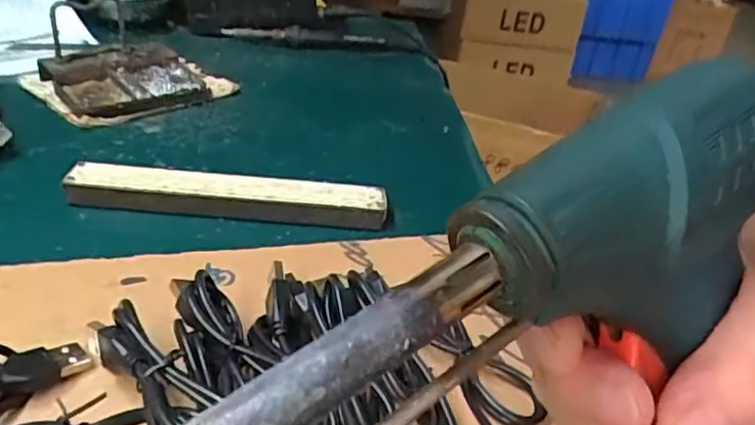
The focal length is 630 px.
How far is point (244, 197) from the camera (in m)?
0.388
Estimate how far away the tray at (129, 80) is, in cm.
54.8
